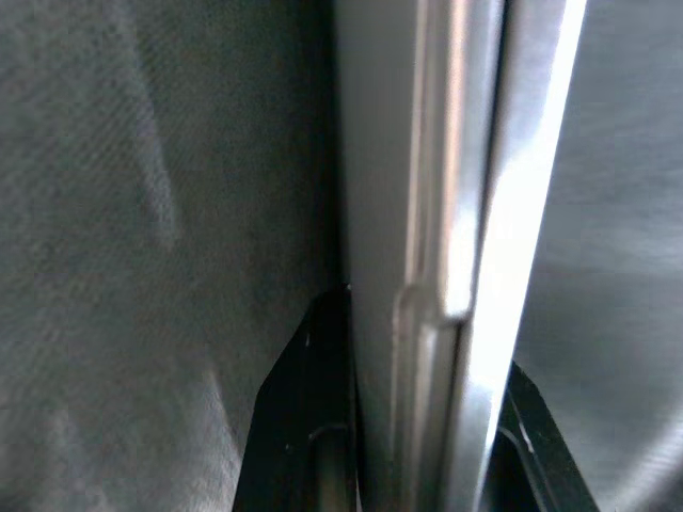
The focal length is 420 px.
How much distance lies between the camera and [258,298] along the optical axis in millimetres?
101

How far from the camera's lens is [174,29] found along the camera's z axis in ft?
0.232

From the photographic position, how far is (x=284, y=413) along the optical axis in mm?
62

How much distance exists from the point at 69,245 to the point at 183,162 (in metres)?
0.024

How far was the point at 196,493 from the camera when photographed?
0.316 ft

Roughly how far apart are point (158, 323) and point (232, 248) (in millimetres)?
22

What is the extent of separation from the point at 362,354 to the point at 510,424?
24 mm

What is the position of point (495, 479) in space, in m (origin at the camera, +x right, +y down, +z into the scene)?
(0.023, 0.033, 0.061)

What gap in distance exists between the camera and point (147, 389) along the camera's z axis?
81mm

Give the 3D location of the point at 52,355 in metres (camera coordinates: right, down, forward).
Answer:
(-0.046, 0.016, 0.067)

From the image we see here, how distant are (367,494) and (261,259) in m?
0.054

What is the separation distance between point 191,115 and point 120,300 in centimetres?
3.5

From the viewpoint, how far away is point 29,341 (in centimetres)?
6.4

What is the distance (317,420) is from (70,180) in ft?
0.170

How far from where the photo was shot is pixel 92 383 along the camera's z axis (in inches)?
2.89

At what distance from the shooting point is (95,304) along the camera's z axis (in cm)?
7.0

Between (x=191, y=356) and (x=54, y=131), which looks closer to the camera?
(x=54, y=131)

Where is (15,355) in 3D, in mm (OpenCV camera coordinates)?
(-50, 16, 64)

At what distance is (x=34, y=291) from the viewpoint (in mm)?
63
